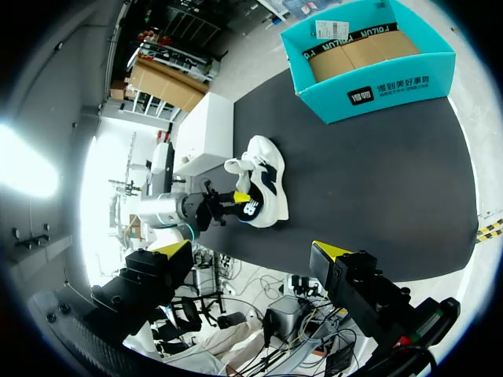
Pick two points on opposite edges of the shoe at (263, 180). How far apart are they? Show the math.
Real span ≈ 13.6 cm
Endpoints: (236, 188), (282, 175)
Apparent span = √((282 - 236)² + (188 - 175)²) = 48 px
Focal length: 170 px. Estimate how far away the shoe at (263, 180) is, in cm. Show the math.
Distance = focal length · real span / apparent span = 170 · 13.6 / 48 = 48.2 cm
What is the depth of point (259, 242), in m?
0.531
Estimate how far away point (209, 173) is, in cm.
82.2
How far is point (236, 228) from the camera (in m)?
0.622
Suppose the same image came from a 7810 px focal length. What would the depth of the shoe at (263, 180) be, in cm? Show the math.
Distance = focal length · real span / apparent span = 7810 · 13.6 / 48 = 2212.8 cm
